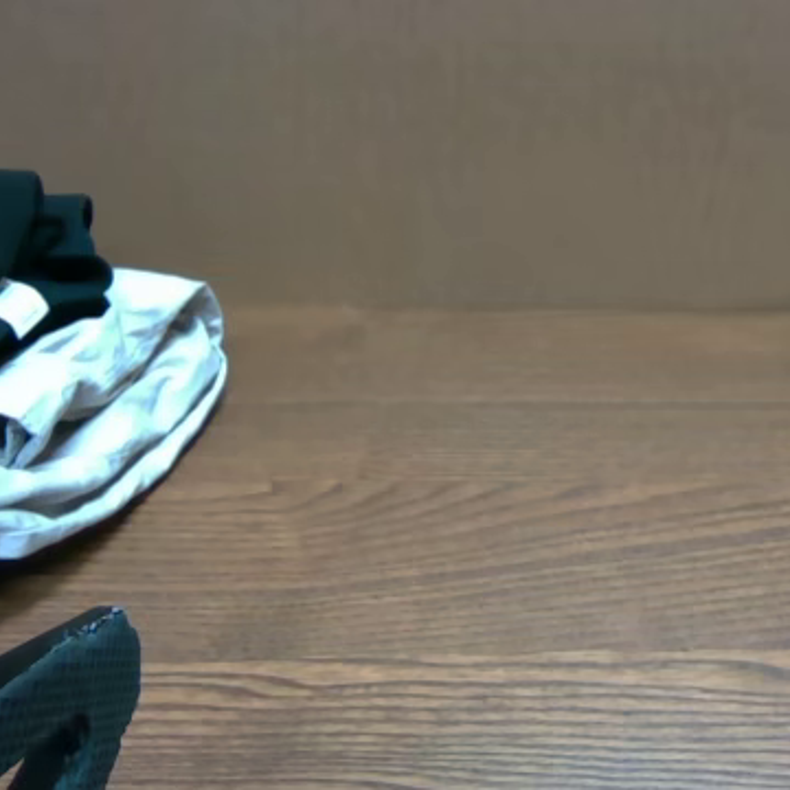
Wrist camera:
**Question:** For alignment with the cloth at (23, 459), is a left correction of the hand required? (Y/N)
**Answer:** Y.

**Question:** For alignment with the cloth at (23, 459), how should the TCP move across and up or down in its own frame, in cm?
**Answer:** 20.3cm to the left, 9.0cm down.

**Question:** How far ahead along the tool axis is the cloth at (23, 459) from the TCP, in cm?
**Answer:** 19.6cm.

